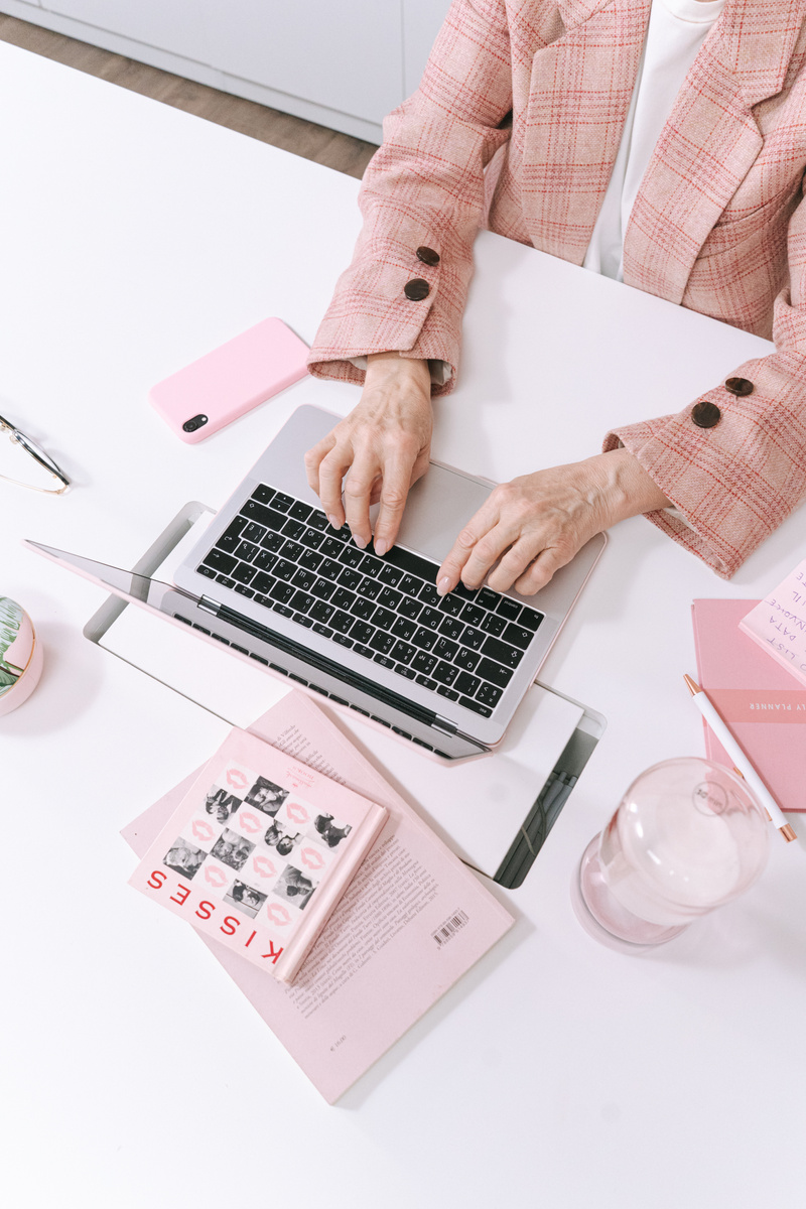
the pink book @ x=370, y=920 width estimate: 19.2 centimeters
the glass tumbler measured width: 8.8 centimeters
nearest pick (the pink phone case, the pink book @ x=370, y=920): The pink book
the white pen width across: 1.0 centimeters
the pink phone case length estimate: 13.7 centimeters
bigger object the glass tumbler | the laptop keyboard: The laptop keyboard
